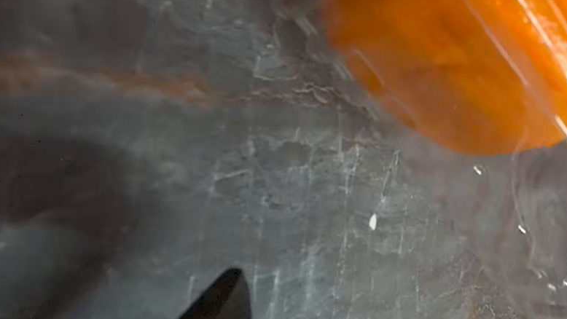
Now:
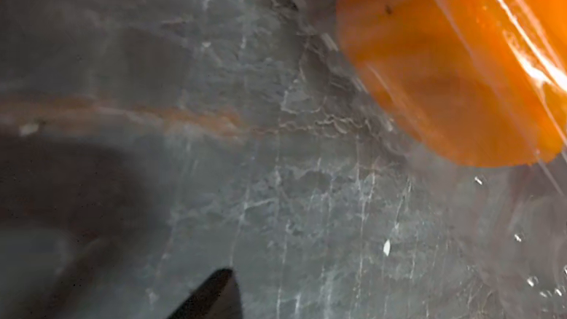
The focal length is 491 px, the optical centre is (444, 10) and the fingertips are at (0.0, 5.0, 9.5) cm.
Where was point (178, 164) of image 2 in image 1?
[136, 131]
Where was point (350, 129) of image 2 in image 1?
[331, 98]
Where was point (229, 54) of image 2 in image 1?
[193, 14]
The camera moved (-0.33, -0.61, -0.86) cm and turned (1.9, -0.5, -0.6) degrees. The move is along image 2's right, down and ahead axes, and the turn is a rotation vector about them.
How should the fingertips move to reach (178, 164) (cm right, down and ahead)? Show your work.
Match in image 1: (136, 131)
Lens distortion: small
Without the rotation = (136, 131) rotated by (-1.9, 0.5, 0.6) degrees = (138, 144)
Shift in x = 138 − 178 = -40 px
Pixels from centre = 138 − 444 = -306 px
Depth = (focal length × move right − pixels from centre × move ahead) / shift = (491 × (-0.33) − (-306) × (-0.86)) / (-40) = (-162.03 − 263.16) / (-40) = -425.19 / (-40) = 10.6 cm
Right of the camera ≈ -5.8 cm
Down from the camera ≈ 3.1 cm
From the fingertips = (right, down, depth) − fingertips = (-5.8, 3.1, 10.6) − (0.0, 5.0, 9.5) = (-5.8, -1.9, 1.1) cm
Is that point where the fingertips would close? no
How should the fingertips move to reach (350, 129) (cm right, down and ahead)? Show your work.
Match in image 1: (331, 98)
Lens distortion: small
Without the rotation = (331, 98) rotated by (-1.9, 0.5, 0.6) degrees = (334, 114)
Shift in x = 334 − 350 = -16 px
Pixels from centre = 334 − 444 = -110 px
Depth = (focal length × move right − pixels from centre × move ahead) / shift = (491 × (-0.33) − (-110) × (-0.86)) / (-16) = (-162.03 − 94.6) / (-16) = -256.63 / (-16) = 16.0 cm
Right of the camera ≈ -3.1 cm
Down from the camera ≈ 3.6 cm
From the fingertips = (right, down, depth) − fingertips = (-3.1, 3.6, 16.0) − (0.0, 5.0, 9.5) = (-3.1, -1.4, 6.5) cm
Is that point where the fingertips would close? no
